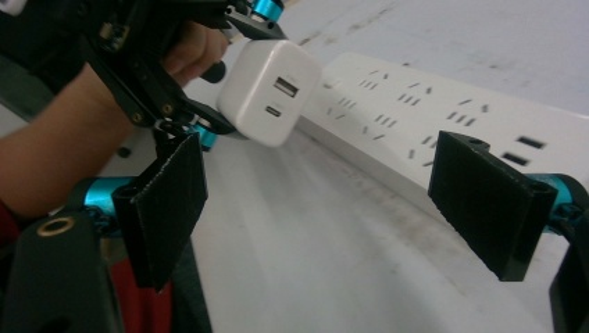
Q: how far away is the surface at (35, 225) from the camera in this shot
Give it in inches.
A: About 2.6 in
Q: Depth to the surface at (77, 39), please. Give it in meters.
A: About 0.188 m
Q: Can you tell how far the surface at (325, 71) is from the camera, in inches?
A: About 11.5 in
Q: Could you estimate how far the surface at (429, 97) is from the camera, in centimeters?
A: About 21.6 cm
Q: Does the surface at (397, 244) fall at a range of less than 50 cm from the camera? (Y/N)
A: Y
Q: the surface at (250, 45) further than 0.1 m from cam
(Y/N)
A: Y
